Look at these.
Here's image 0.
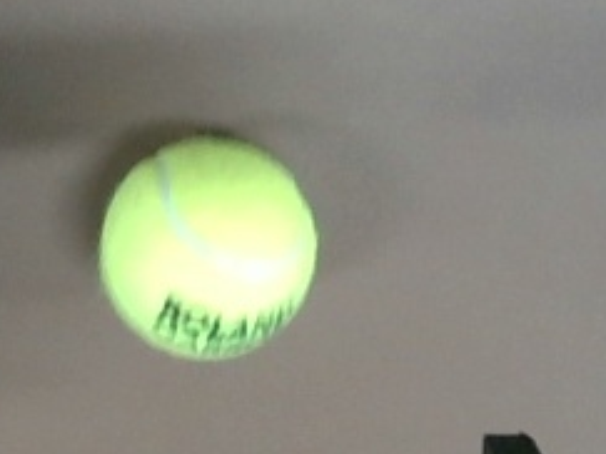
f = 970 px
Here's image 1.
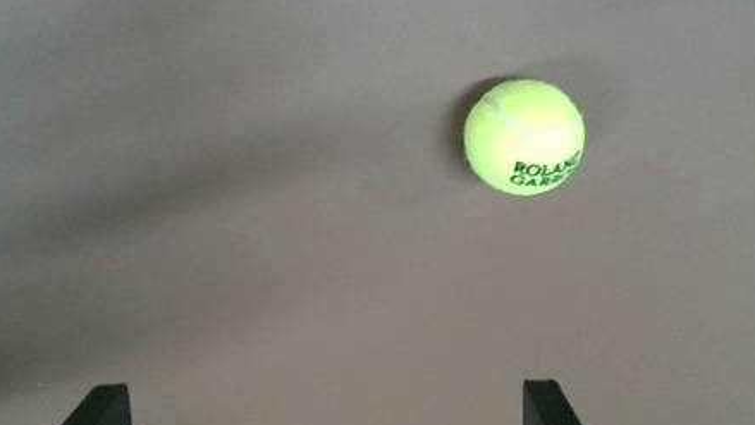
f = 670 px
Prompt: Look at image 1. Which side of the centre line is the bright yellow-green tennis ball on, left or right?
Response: Right

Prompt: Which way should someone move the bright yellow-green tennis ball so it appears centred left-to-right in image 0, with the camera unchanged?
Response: Right

